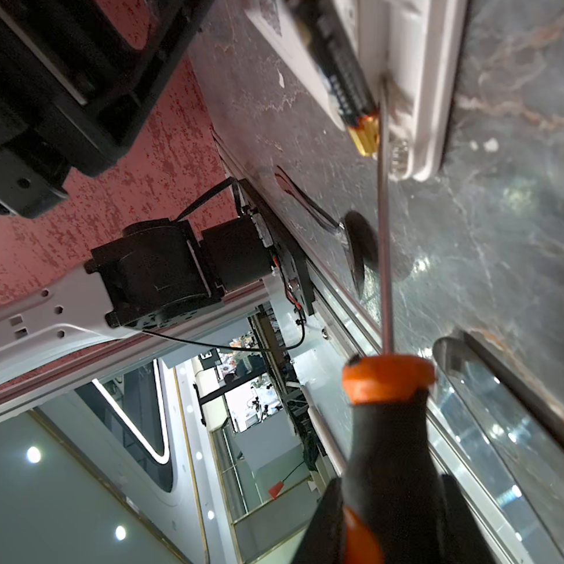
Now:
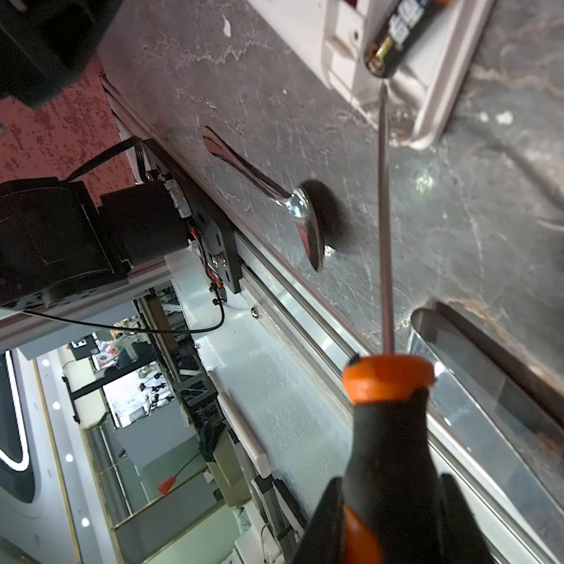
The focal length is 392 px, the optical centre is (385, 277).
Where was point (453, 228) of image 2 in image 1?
[464, 256]
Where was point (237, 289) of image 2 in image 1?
[311, 311]
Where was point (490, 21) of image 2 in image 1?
[463, 52]
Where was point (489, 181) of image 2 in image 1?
[487, 209]
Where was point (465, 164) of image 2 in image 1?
[465, 193]
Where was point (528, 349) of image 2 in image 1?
[545, 385]
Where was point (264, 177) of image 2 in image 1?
[319, 209]
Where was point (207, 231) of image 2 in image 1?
[285, 258]
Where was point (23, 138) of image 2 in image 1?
[154, 186]
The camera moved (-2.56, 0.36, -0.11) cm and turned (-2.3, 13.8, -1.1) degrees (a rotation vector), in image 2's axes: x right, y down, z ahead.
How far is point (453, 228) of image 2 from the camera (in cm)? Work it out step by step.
Same point in image 1: (464, 256)
Lens distortion: small
With the camera's turn undone = (464, 256) rotated by (2.3, -13.8, 1.1) degrees = (369, 241)
Parallax in x = 369 - 453 = -84 px
Pixels from centre = 369 - 385 = -16 px
Depth = (focal length * move right - pixels from centre * move ahead) / parallax = (392 * (-2.56) - (-16) * (-0.11)) / (-84) = (-1003.52 - 1.76) / (-84) = -1005.28 / (-84) = 12.0 cm
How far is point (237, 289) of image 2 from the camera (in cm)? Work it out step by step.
Same point in image 1: (311, 311)
Lens distortion: small
With the camera's turn undone = (311, 311) rotated by (2.3, -13.8, 1.1) degrees = (206, 295)
Parallax in x = 206 - 237 = -31 px
Pixels from centre = 206 - 385 = -179 px
Depth = (focal length * move right - pixels from centre * move ahead) / parallax = (392 * (-2.56) - (-179) * (-0.11)) / (-31) = (-1003.52 - 19.69) / (-31) = -1023.21 / (-31) = 33.0 cm
